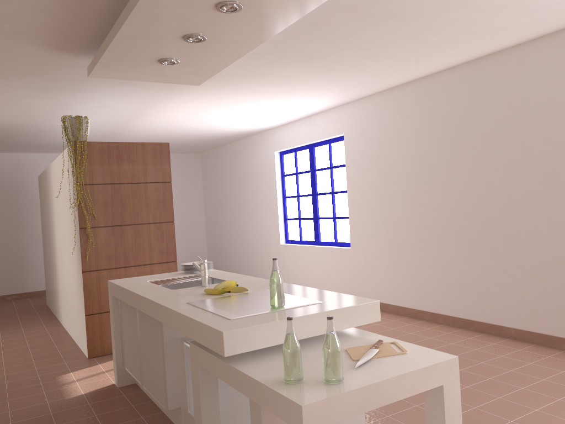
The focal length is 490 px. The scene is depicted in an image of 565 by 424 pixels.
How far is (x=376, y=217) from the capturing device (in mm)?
5677

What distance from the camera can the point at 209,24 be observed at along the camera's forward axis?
2.83 meters

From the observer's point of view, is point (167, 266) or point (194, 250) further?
point (194, 250)

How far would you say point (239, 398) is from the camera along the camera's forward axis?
218 cm

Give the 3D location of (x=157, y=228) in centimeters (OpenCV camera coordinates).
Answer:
(-124, 16, 485)

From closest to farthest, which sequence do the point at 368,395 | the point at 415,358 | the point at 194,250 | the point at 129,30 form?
1. the point at 368,395
2. the point at 415,358
3. the point at 129,30
4. the point at 194,250

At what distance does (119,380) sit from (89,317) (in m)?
1.03

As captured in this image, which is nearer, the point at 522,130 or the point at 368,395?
the point at 368,395

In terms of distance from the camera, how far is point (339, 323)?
87.4 inches

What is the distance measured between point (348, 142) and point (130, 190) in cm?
271

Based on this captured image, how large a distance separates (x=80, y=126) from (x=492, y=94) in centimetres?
370

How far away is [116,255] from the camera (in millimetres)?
4643

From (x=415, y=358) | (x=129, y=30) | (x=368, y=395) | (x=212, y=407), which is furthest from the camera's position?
(x=129, y=30)

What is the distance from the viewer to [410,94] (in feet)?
16.8

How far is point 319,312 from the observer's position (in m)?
2.17

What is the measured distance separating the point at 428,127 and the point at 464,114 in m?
0.43

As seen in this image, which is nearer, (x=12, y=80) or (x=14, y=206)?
(x=12, y=80)

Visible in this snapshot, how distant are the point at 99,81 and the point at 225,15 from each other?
2.12m

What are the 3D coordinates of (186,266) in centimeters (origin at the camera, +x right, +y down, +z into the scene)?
(-76, 44, 391)

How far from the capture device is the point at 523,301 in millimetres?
4165

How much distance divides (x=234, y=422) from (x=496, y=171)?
3.24 metres

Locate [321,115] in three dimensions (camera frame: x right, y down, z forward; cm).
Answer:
(52, -127, 647)

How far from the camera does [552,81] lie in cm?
385
